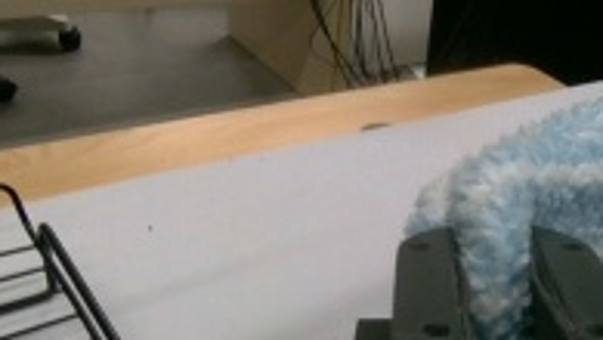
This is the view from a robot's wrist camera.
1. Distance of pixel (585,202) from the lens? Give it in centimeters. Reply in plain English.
Pixel (585,202) has a depth from the camera of 10.8 centimeters.
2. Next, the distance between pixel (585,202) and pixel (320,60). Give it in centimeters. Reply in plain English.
Taking depth into account, pixel (585,202) and pixel (320,60) are 169.0 centimeters apart.
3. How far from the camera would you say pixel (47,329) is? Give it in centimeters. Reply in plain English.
In camera coordinates, pixel (47,329) has a depth of 32.4 centimeters.
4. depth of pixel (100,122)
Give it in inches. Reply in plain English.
The camera is separated from pixel (100,122) by 67.0 inches.
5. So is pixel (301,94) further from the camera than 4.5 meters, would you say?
No.
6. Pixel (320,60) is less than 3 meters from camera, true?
Yes.
